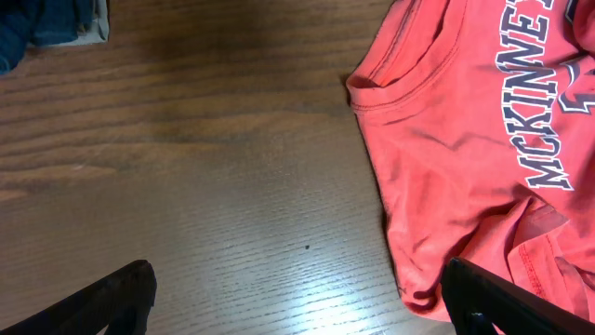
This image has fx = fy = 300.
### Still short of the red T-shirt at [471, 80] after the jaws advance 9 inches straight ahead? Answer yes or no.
No.

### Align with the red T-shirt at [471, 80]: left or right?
Easy: right.

